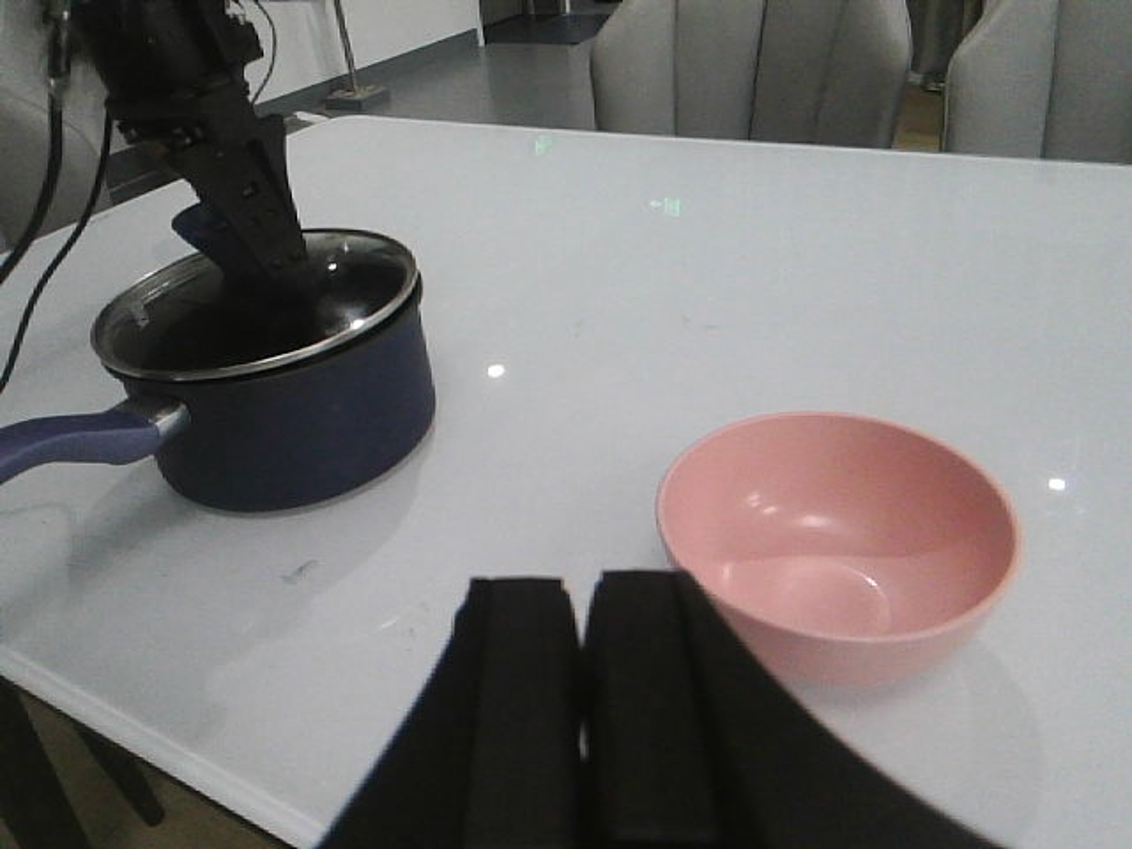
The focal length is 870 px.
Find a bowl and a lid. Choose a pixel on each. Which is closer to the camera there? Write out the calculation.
Bowl: at (851, 547), depth ≈ 38.7 cm
Lid: at (183, 326), depth ≈ 43.7 cm
Compare the depths: 38.7 < 43.7
Answer: bowl
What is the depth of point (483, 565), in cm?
41.7
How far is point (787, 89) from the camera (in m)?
1.348
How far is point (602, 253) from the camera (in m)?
0.728
